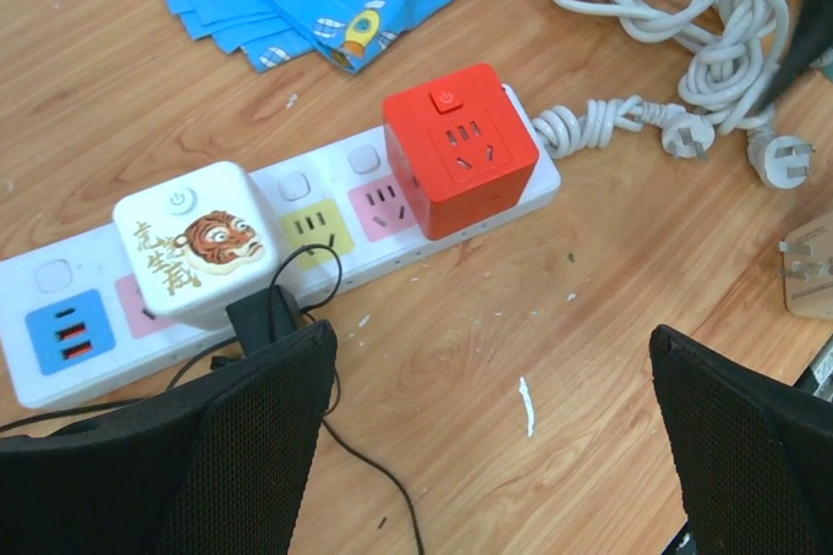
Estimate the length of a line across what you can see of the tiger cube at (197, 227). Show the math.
Physical span ≈ 6.0 cm
Edges: (180, 176), (226, 308)
Span in pixels = √((226 − 180)² + (308 − 176)²) = 140 px
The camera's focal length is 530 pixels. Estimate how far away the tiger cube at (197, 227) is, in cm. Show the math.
Depth = focal length × physical span ÷ span in pixels = 530 × 6.0 ÷ 140 = 22.7 cm
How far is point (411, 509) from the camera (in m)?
0.282
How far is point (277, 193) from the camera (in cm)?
29.1
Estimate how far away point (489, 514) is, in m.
0.288
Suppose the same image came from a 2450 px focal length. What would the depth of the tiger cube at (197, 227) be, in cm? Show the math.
Depth = focal length × physical span ÷ span in pixels = 2450 × 6.0 ÷ 140 = 105.0 cm
